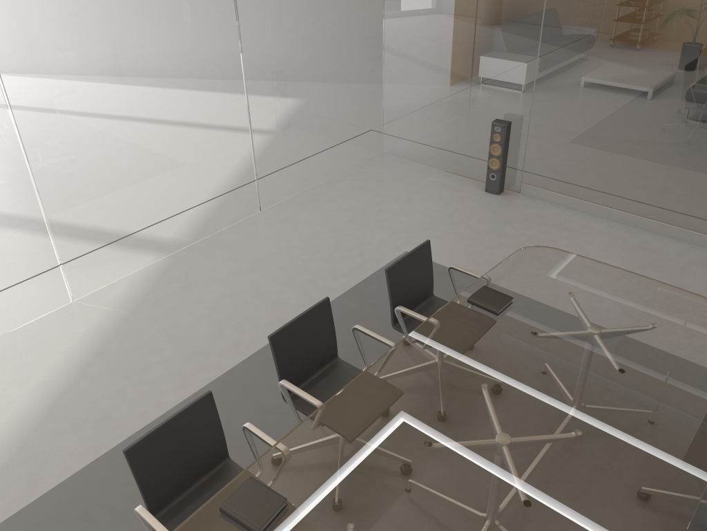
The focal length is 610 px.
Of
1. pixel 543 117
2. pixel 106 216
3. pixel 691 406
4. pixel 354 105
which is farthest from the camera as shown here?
pixel 354 105

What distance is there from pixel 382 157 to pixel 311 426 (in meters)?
4.74

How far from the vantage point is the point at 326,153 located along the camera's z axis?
245 inches

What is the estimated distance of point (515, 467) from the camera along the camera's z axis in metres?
2.32

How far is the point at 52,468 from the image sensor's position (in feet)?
10.8

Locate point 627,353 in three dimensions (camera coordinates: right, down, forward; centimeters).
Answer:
(128, 41, 286)

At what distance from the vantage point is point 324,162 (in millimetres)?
6254

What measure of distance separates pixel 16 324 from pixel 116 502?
1.88 metres

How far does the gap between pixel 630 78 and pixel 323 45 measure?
2.67 metres

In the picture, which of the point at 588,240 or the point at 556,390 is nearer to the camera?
the point at 556,390

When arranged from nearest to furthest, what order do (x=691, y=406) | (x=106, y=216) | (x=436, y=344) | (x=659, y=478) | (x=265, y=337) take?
(x=659, y=478) → (x=691, y=406) → (x=436, y=344) → (x=265, y=337) → (x=106, y=216)

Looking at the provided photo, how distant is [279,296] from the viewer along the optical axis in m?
4.59

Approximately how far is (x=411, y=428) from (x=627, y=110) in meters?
3.72

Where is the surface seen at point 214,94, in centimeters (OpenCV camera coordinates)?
(-112, -138, 494)

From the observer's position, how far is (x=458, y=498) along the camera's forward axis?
2.21 metres

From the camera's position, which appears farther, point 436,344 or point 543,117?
point 543,117

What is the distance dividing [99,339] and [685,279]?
14.2 feet

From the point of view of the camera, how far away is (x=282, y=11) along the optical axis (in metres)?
5.19

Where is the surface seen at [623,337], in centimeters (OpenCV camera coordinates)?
(131, 35, 296)

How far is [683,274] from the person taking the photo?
472cm

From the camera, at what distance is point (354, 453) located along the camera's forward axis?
240 centimetres

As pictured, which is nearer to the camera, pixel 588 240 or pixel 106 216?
pixel 106 216

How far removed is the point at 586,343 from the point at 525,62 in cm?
331
